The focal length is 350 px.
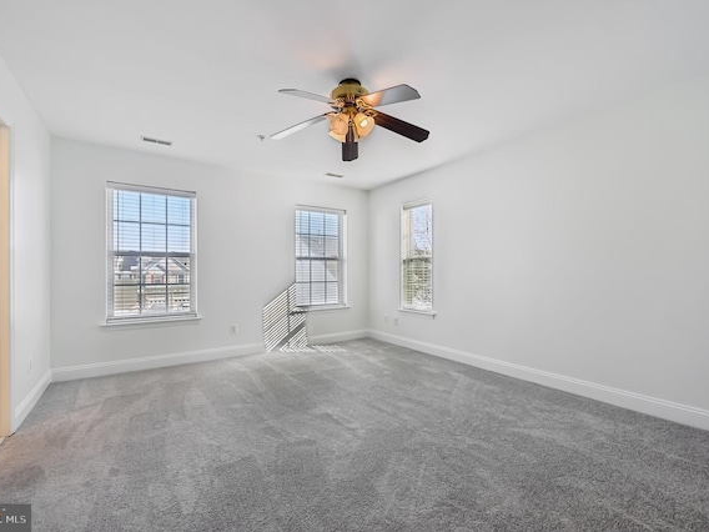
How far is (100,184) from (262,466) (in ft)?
11.7

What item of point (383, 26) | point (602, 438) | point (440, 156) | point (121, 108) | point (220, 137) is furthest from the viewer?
point (440, 156)

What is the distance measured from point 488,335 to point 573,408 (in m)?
1.23

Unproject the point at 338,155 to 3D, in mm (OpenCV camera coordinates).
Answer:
(-192, -1316, 4137)

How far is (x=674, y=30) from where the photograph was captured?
6.95ft

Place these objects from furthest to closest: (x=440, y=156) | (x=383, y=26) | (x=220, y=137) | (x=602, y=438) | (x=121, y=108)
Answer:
(x=440, y=156) > (x=220, y=137) > (x=121, y=108) > (x=602, y=438) > (x=383, y=26)

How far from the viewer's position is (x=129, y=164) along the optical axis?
3.95 meters

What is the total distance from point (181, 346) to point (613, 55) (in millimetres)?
4915

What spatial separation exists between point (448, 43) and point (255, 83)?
1.39 metres

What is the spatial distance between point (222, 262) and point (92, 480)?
2.96 meters

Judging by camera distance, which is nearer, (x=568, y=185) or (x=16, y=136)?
(x=16, y=136)

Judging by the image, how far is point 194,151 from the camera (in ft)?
13.1

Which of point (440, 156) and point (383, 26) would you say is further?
point (440, 156)

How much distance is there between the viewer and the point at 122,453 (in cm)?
217

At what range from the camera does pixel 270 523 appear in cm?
158

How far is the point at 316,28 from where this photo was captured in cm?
201

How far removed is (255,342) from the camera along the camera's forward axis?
15.8 ft

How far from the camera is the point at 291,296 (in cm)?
518

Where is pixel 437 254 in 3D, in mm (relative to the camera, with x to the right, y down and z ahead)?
(1118, -159, 4743)

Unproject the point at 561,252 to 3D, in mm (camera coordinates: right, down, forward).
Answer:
(2003, -126, 3437)

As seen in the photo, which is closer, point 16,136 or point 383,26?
point 383,26

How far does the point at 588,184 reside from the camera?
10.6ft

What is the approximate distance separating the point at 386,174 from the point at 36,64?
3762mm
